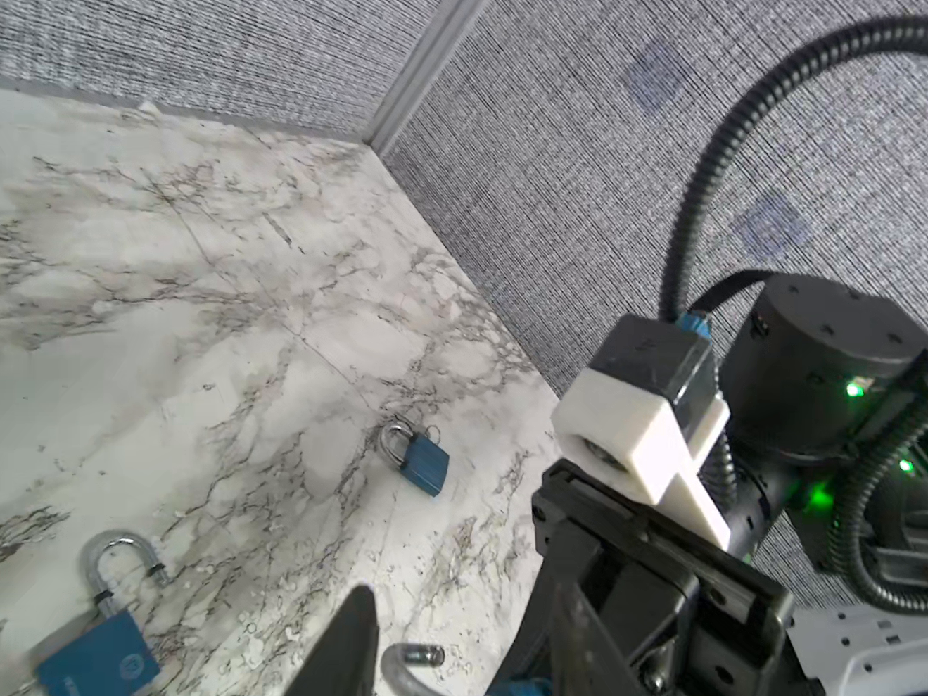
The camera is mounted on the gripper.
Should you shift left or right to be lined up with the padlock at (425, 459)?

left

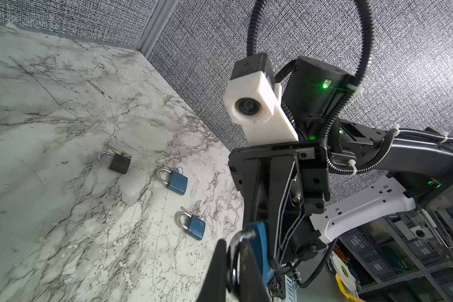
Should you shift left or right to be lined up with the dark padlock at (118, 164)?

left

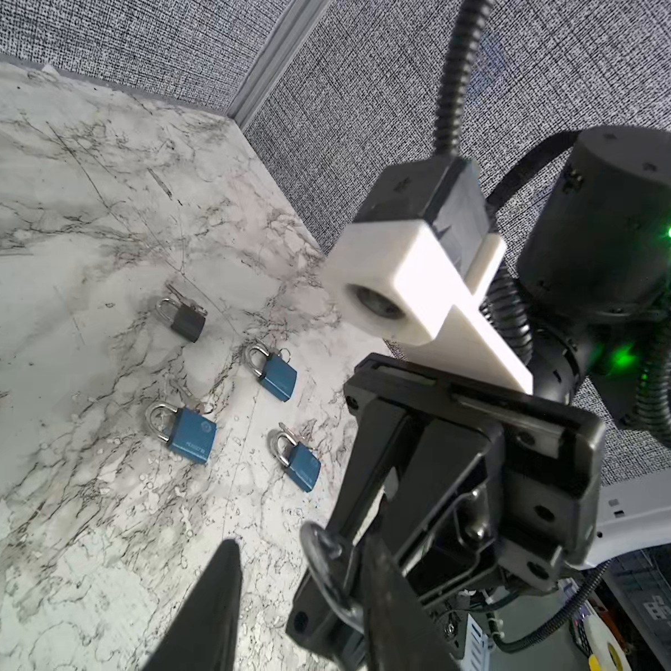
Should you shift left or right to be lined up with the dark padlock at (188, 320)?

left

